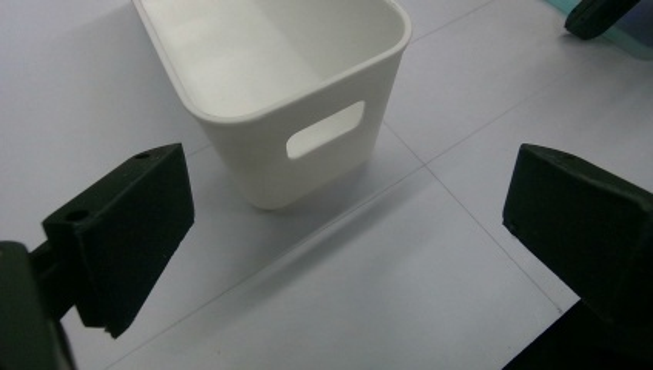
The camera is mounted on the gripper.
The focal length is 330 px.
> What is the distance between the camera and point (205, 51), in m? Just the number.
0.263
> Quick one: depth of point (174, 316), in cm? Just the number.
17.1
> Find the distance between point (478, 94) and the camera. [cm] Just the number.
23.9
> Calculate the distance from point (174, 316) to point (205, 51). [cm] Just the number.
19.7
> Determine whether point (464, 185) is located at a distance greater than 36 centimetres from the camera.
no
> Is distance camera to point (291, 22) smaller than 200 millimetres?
no
